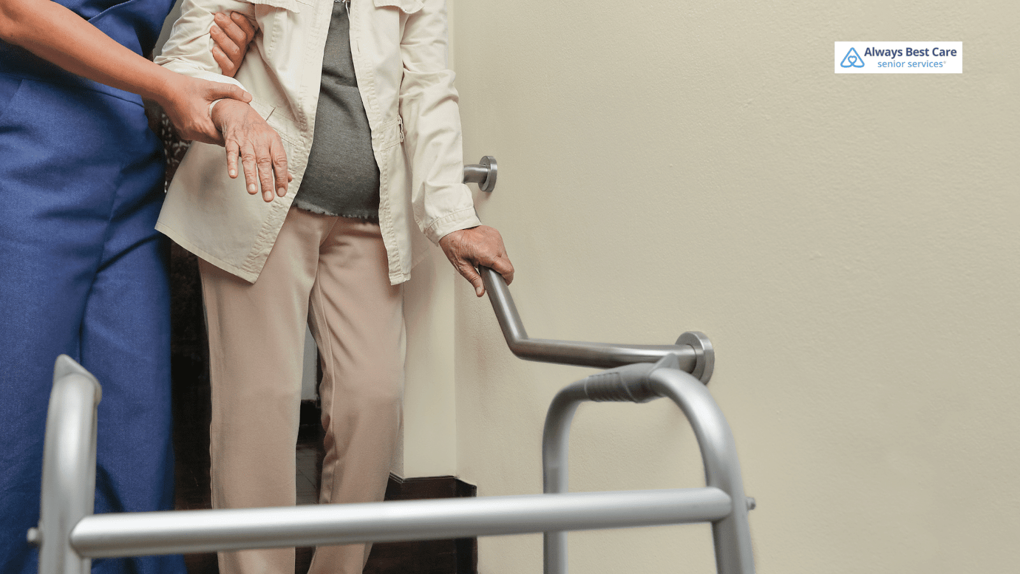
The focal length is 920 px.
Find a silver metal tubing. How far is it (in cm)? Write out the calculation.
Pixel: (387, 519)
Edge pixels: (71, 539), (728, 504)
Size in pixels = sqrt((728 - 71)^2 + (539 - 504)^2) = 658 px
Real size ≈ 46.8 cm
Distance from the camera = focal length * real size / size in pixels = 920 * 46.8 / 658 = 65.4 cm
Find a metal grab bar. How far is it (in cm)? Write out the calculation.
Pixel: (593, 353)
Edge pixels: (497, 317), (713, 368)
Size in pixels = sqrt((713 - 497)^2 + (368 - 317)^2) = 222 px
Real size ≈ 27.8 cm
Distance from the camera = focal length * real size / size in pixels = 920 * 27.8 / 222 = 115.2 cm
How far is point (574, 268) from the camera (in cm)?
148.9
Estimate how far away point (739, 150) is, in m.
1.110
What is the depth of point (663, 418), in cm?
124.1
